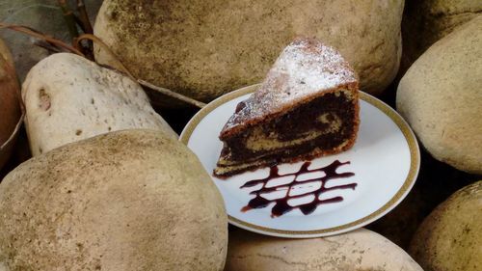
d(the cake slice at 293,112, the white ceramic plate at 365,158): 6.8 cm
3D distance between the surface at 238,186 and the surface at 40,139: 15.3 cm
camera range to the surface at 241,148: 72.3 cm
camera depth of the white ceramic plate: 72.0 cm
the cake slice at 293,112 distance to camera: 72.5 cm
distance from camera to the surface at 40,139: 68.2 cm
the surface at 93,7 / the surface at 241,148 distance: 21.9 cm
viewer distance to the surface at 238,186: 69.9 cm
